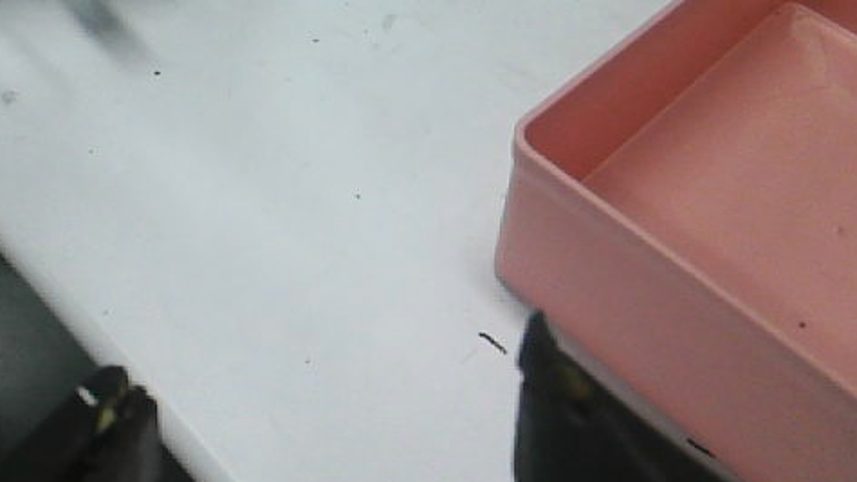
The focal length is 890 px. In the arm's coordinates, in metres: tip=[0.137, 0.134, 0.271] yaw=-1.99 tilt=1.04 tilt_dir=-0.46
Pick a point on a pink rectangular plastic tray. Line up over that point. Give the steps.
Pink rectangular plastic tray: at (702, 212)
Spot straight below the gripper: below the picture
Gap right in the picture ≈ 0.208 m
Gap up in the picture ≈ 0.224 m
Picture right, in the arm's axes = (cos(yaw), sin(yaw)) = (cos(-1.99), sin(-1.99)) = (-0.407, -0.913)
Picture up, in the arm's axes = (-sin(yaw), cos(yaw)) = (0.913, -0.407)
Move = gap right · picture right + gap up · picture up = 0.208 · (-0.407, -0.913) + 0.224 · (0.913, -0.407) = (0.120, -0.281) m
Goal = tip + move = (0.137, 0.134) + (0.120, -0.281) = (0.257, -0.147) m
Distance to move = √(0.120² + (-0.281)²) = 0.306 m
Lined up before the move (within 0.02 m)? 0.306 ≥ 0.02, so no
